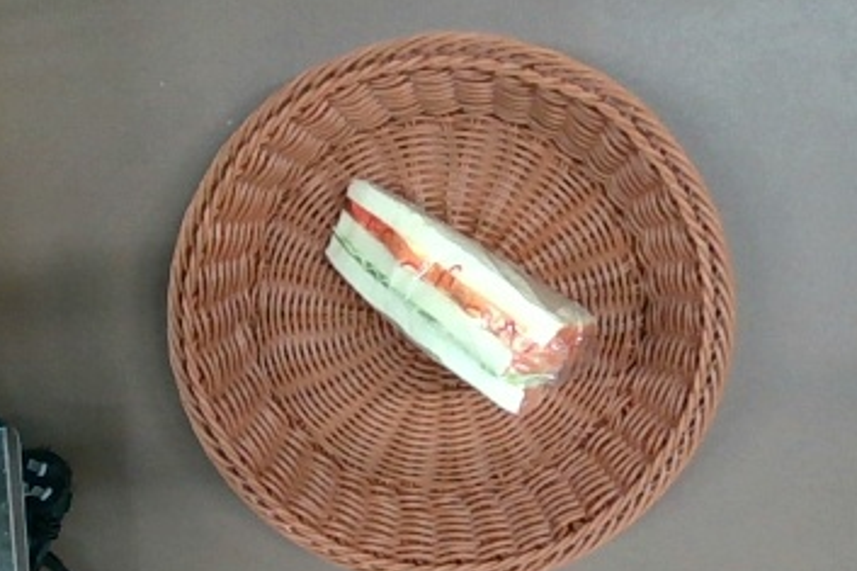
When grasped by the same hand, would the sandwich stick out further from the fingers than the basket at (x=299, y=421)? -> no
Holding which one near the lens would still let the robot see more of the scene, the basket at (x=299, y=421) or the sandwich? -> the sandwich
